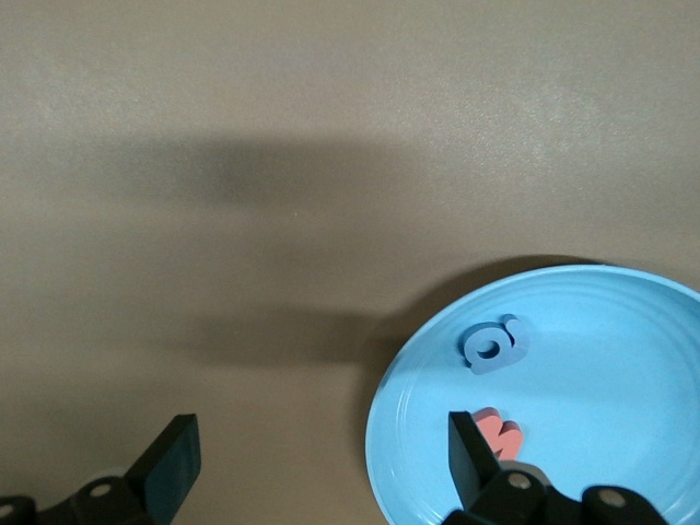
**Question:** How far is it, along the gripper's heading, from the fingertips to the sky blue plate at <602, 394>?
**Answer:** Close to 0.053 metres.

